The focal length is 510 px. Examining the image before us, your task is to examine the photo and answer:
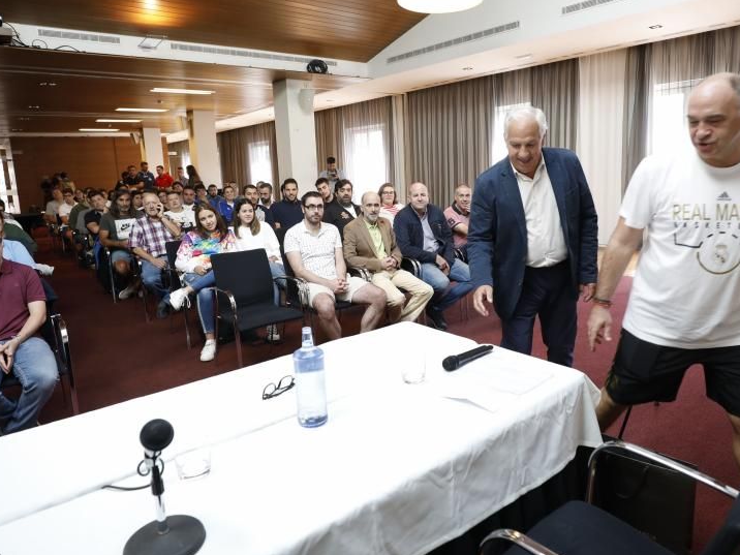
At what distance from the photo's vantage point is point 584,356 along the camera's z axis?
3.63m

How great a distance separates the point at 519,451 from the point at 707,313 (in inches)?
31.0

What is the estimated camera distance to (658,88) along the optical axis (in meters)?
6.62

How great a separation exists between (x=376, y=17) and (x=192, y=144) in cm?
604

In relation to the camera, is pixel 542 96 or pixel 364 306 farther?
pixel 542 96

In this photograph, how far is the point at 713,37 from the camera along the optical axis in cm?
608

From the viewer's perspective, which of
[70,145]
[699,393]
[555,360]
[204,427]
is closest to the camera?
[204,427]

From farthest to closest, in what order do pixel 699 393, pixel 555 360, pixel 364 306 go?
pixel 364 306 → pixel 699 393 → pixel 555 360

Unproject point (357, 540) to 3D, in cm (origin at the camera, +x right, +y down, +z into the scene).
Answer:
(-3, 54, 108)

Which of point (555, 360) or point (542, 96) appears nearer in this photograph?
point (555, 360)

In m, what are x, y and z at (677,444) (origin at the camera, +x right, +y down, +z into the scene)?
(1.42, 0.78, 2.49)

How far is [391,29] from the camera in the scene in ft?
24.3

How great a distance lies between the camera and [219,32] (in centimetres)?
643

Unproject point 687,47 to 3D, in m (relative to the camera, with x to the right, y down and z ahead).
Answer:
(3.82, -2.79, 6.29)

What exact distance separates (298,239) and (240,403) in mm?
2524

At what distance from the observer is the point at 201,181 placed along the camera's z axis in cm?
960

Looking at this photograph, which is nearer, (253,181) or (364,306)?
(364,306)

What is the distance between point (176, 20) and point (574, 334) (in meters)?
5.79

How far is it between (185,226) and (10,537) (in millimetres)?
4975

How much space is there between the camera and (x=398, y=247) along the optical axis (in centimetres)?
431

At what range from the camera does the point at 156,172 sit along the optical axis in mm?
13343

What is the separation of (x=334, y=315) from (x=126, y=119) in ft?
37.0

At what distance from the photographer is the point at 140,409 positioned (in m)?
1.48
